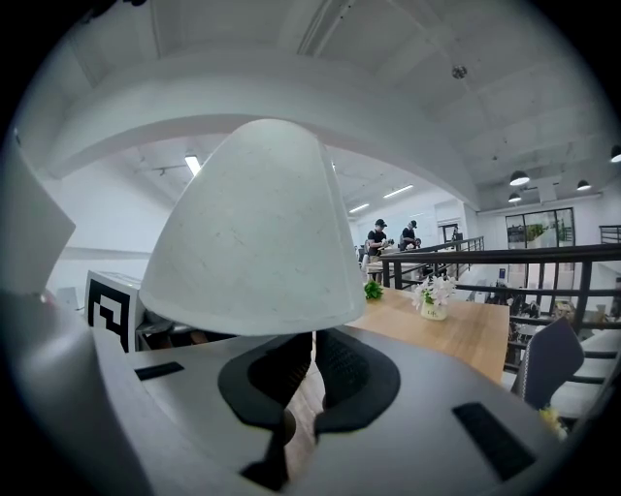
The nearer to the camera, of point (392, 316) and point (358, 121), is point (392, 316).
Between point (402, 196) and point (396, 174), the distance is 1.1 metres.
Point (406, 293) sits 1.0 metres from the camera.
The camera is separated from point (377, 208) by 6.0 metres.
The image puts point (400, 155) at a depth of 1.5 metres.
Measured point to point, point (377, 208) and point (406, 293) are 5.9 metres apart.
